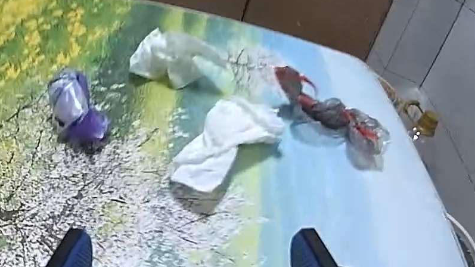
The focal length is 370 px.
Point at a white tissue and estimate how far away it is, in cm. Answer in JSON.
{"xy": [162, 53], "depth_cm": 33.0}
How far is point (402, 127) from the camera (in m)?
0.388
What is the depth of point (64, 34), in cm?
37.9
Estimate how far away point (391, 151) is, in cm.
34.4
